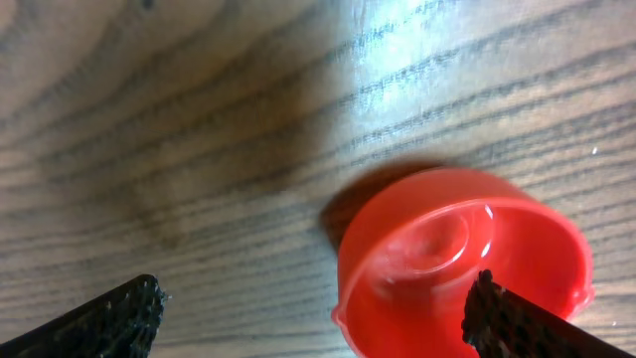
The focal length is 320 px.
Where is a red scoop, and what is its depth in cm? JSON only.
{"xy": [451, 224], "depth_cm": 10.9}
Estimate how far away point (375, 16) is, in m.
0.09
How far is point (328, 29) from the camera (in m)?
0.09
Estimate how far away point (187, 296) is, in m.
0.12
